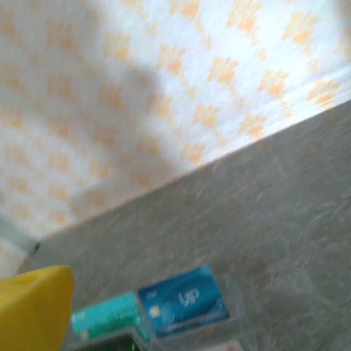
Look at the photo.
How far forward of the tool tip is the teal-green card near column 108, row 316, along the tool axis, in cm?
13.8

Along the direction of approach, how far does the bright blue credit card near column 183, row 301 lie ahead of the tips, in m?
0.127

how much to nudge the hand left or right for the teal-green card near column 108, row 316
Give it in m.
left by 0.119

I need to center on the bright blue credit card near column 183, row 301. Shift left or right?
left

